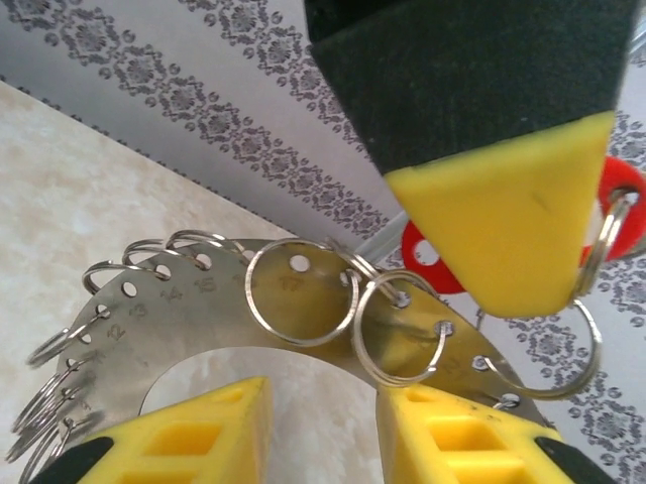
Give me the range from the camera to the point at x=265, y=175. Measure in mm. Return JSON.
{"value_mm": 661}
Find the depth of the point at x=437, y=98. Measure in mm. Return JSON.
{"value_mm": 66}
Can you tell if the point at x=24, y=219 is closer to the camera than the point at x=164, y=129? Return JSON.
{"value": true}
Guess how far the point at x=416, y=134 is from the lens. Measure in mm. Return JSON.
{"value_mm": 69}
Tell me how far into the scene the point at x=330, y=398 sits, measured from the camera. Measure in mm. Return JSON.
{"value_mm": 463}
Need depth of the point at x=114, y=95 from the camera. Measure in mm. Return JSON.
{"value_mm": 507}
